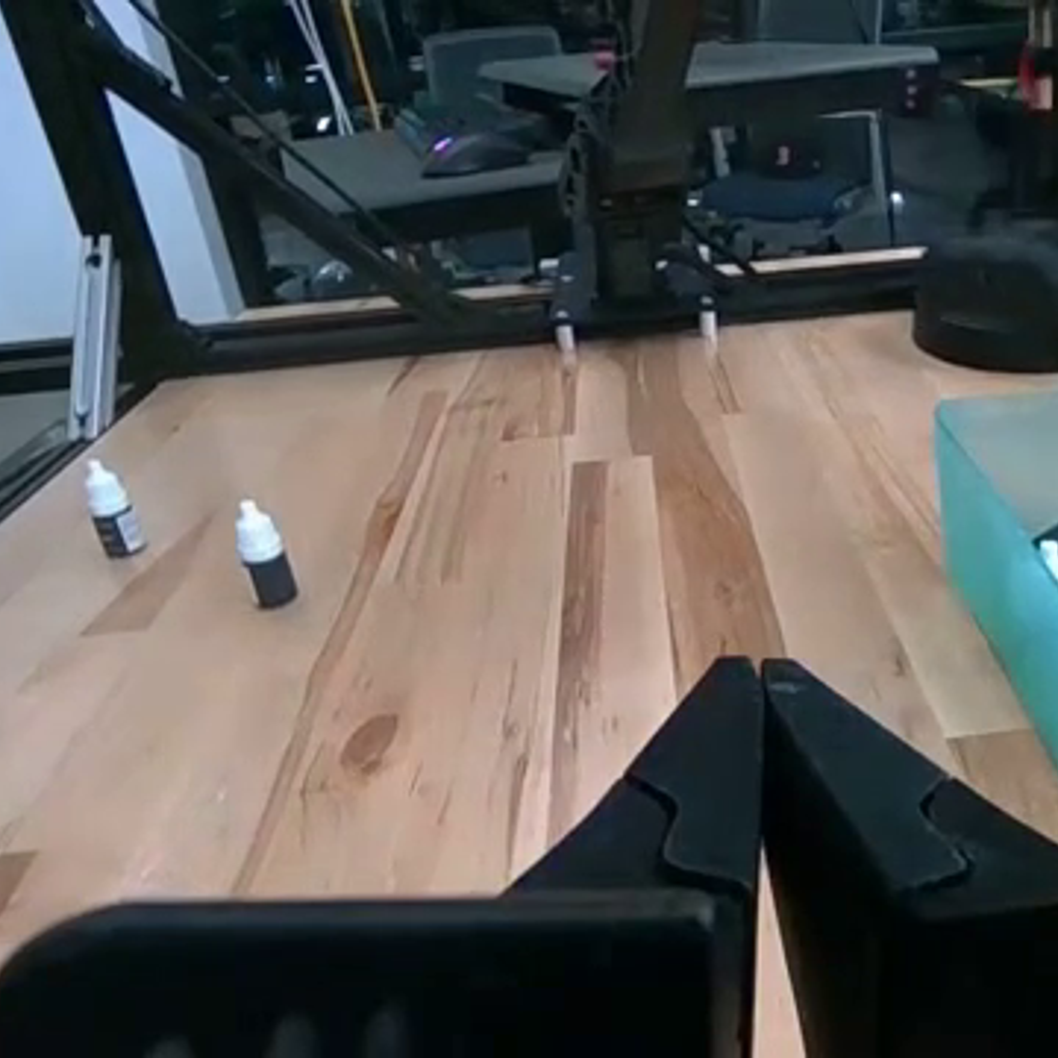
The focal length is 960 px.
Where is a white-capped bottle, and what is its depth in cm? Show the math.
Position in the image: (113, 515)
Edge pixels: (91, 460), (128, 553)
Apparent size = √((128 - 91)² + (553 - 460)²) = 100 px
True size ≈ 4.9 cm
Depth = focal length · true size / apparent size = 960 · 4.9 / 100 = 47.0 cm
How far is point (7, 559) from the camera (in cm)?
48.8
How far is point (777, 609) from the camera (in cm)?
39.3
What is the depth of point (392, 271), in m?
0.737
